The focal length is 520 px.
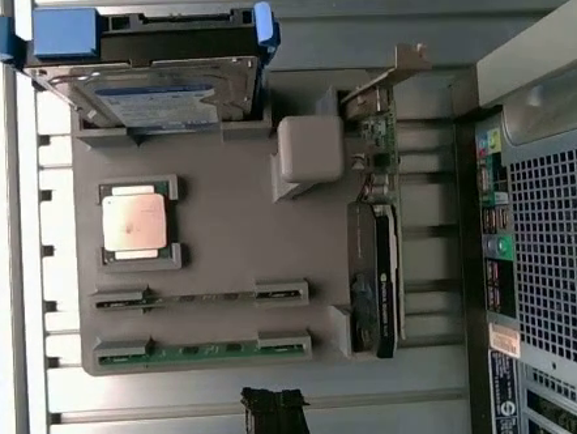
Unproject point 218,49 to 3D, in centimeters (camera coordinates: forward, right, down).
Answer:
(21.8, -3.0, -7.2)

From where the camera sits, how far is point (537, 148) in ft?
0.992

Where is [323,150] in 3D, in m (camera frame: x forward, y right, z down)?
(0.232, 0.015, -0.030)

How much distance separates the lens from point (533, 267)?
12.57 inches

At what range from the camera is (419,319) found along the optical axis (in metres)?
0.384

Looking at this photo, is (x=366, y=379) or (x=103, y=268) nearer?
(x=103, y=268)

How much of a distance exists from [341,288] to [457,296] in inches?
3.47

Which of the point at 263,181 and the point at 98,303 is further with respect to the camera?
the point at 263,181

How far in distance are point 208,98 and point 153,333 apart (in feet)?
0.575

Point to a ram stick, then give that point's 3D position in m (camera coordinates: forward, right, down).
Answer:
(201, 350), at (0.346, -0.059, 0.091)

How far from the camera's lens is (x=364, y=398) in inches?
14.77

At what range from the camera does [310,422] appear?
371mm

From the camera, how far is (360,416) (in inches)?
14.74

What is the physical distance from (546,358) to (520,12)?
0.257m

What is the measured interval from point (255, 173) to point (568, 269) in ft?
0.657

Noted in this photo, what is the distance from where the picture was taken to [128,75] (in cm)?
22.6

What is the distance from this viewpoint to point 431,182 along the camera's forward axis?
1.273ft

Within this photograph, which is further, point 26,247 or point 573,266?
point 26,247
